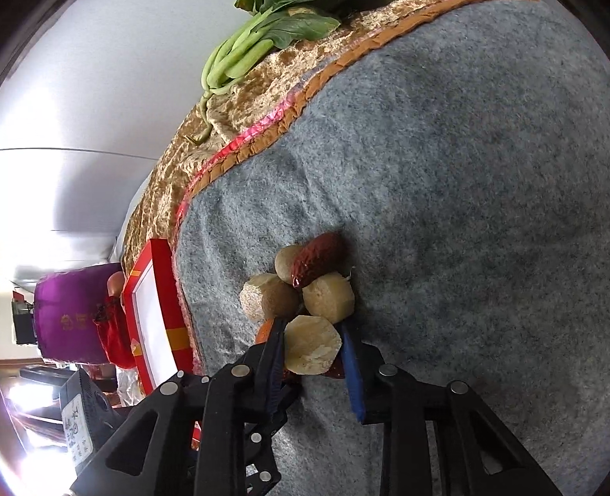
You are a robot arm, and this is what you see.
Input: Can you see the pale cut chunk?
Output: Yes
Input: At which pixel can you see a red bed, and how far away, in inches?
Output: I don't see a red bed.
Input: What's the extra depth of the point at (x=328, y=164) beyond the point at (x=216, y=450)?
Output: 2.8 inches
